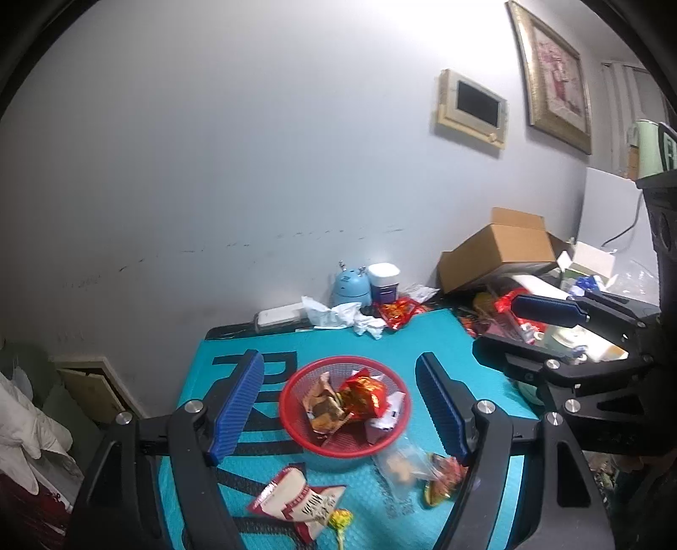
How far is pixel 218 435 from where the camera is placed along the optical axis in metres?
0.061

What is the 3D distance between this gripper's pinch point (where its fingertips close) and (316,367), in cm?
28.2

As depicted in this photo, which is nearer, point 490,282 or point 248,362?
point 248,362

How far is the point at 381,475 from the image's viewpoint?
0.893ft

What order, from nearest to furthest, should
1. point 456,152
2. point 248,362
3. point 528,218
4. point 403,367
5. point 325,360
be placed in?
point 248,362 < point 325,360 < point 403,367 < point 528,218 < point 456,152

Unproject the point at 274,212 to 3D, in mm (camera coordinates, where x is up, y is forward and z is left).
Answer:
(155, 522, 132)

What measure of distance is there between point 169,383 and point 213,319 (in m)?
0.322

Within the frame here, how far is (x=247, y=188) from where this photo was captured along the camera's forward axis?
1.592 feet

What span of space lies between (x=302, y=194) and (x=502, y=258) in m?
0.431

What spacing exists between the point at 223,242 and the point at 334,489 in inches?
19.81

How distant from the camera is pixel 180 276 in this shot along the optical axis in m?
0.530

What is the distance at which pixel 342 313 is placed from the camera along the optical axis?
0.548 m

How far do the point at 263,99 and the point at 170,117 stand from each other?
0.201 meters

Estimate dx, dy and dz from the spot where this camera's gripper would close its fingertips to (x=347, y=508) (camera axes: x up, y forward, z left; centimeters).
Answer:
(-23.8, 10.2, -1.2)

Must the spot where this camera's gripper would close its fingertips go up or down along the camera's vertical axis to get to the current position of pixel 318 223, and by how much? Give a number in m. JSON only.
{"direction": "up", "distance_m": 0.171}

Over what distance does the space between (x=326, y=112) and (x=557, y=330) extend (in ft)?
1.892

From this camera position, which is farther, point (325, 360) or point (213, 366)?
point (213, 366)

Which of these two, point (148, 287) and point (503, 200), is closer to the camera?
point (148, 287)

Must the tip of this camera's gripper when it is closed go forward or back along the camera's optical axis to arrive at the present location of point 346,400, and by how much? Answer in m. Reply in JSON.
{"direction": "forward", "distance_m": 0.196}

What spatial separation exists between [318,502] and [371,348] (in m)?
0.325

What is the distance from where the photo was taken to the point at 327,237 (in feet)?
1.881

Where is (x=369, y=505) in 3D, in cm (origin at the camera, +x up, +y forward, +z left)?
(-27.0, 23.4, -3.9)

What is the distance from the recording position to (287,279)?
0.596 metres

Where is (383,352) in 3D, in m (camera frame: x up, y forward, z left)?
(-0.128, 0.489, -0.090)

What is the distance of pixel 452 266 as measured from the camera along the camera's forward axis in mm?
601

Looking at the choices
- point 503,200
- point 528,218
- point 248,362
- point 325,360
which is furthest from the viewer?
point 503,200

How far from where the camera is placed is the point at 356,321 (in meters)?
0.529
